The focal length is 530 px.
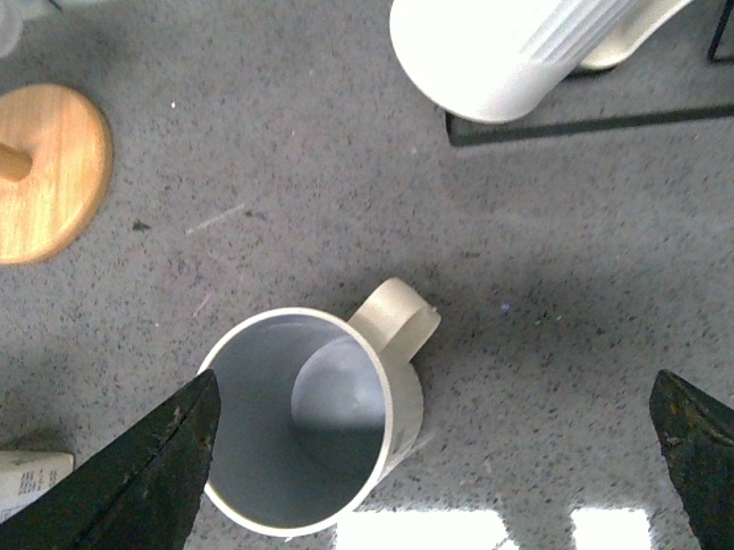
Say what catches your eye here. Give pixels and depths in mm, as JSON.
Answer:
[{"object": "cup", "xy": [307, 425], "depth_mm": 290}]

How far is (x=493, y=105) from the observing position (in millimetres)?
219

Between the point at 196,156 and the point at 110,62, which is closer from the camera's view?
the point at 196,156

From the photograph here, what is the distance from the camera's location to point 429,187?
0.990 ft

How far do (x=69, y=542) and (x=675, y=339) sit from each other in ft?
0.877

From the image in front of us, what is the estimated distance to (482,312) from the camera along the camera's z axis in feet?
0.919

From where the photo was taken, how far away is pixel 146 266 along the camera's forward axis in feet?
1.117

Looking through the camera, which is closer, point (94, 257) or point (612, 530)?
point (612, 530)

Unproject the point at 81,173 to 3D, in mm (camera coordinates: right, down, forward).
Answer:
(-192, -68, 356)

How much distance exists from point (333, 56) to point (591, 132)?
0.166 meters

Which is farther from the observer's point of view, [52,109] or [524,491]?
[52,109]

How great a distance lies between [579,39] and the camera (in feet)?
0.599

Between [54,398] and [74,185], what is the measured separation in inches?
5.50

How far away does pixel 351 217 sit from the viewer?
310 mm

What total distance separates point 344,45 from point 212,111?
9.8cm

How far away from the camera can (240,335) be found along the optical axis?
0.210m

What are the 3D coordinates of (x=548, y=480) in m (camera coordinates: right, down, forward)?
(0.089, 0.101, 0.256)

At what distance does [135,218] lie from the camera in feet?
1.149
